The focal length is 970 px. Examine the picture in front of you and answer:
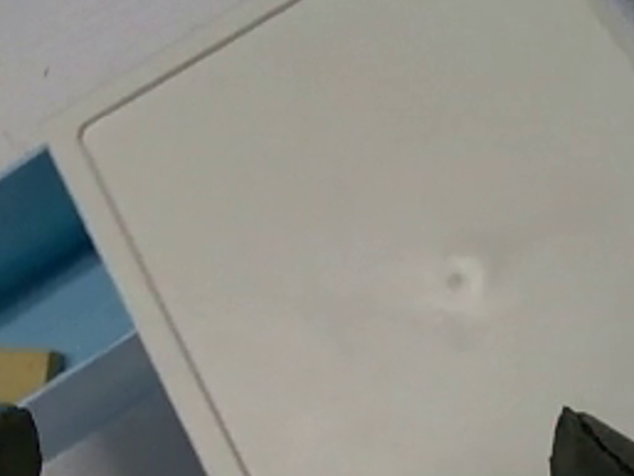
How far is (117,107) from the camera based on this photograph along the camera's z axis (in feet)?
1.033

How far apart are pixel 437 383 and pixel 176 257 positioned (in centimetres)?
8.8

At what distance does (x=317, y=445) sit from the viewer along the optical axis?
27.1 cm

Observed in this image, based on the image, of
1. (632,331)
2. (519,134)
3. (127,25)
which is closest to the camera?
(632,331)

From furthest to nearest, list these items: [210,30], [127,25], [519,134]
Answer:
[127,25]
[210,30]
[519,134]

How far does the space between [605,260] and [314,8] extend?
0.120 meters

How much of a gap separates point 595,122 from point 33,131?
317mm

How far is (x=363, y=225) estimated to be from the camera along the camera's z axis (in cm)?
28.7

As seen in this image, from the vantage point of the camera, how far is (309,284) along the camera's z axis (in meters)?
0.285

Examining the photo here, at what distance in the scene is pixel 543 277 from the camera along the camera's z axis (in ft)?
0.892

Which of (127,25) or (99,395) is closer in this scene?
(99,395)

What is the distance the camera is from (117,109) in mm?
315

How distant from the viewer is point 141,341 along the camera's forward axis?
1.002 feet

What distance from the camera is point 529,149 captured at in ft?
0.931

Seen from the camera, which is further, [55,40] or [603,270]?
[55,40]

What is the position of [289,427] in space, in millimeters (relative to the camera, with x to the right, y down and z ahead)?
(-8, 54, 274)

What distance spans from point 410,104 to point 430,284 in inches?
2.22

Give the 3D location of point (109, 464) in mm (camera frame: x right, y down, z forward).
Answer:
(-96, 106, 444)

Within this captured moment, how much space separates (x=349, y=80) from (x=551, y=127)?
63mm

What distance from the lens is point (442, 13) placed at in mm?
302

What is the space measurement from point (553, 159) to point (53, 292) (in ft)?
0.672

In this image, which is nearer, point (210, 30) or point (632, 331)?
point (632, 331)

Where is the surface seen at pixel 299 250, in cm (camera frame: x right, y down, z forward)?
(-0.5, 0.4, 28.9)
